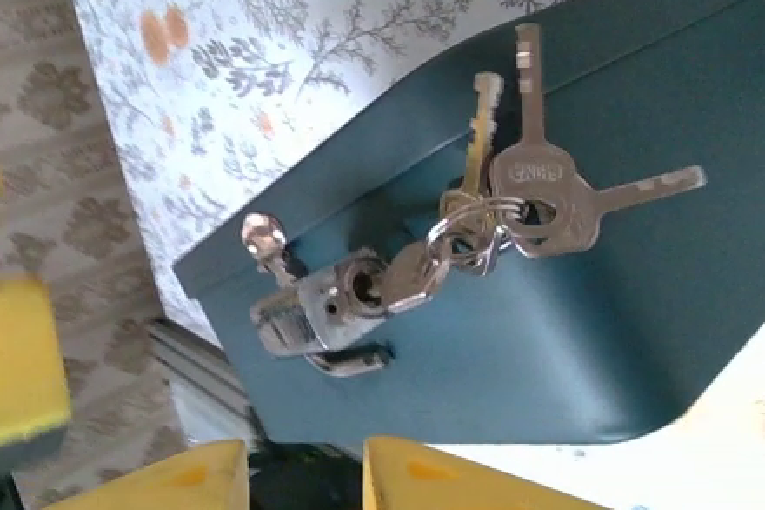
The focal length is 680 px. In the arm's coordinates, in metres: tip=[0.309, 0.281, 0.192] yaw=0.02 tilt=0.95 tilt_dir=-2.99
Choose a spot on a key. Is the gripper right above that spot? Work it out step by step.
Key: pixel (532, 171)
Spot straight below the gripper: (552, 312)
Error right in the picture ≈ -0.008 m
Error up in the picture ≈ 0.025 m
Picture right, in the arm's axes = (cos(yaw), sin(yaw)) = (cos(0.02), sin(0.02)) = (1.000, 0.020)
Picture up, in the arm's axes = (-sin(yaw), cos(yaw)) = (-0.020, 1.000)
Move = error right · picture right + error up · picture up = -0.008 · (1.000, 0.020) + 0.025 · (-0.020, 1.000) = (-0.009, 0.025) m
Goal = tip + move = (0.309, 0.281) + (-0.009, 0.025) = (0.300, 0.306) m
Distance to move = √((-0.009)² + 0.025²) = 0.027 m
Lined up (within 0.02 m)? 0.027 ≥ 0.02, so no
